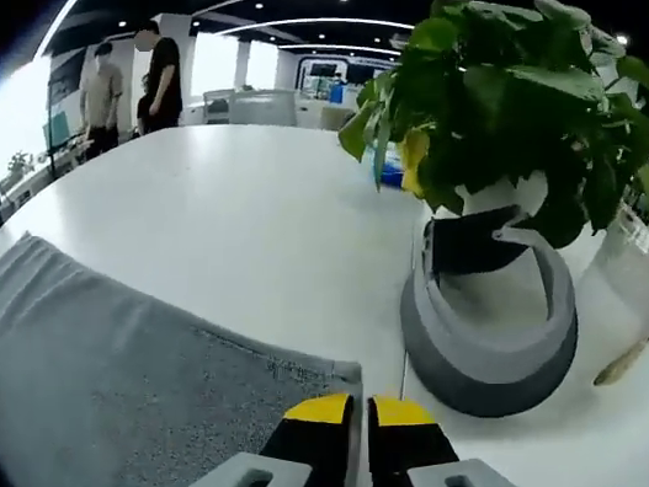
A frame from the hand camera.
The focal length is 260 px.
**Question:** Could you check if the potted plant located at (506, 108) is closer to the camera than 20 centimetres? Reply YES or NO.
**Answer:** YES

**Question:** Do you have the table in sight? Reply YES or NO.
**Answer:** YES

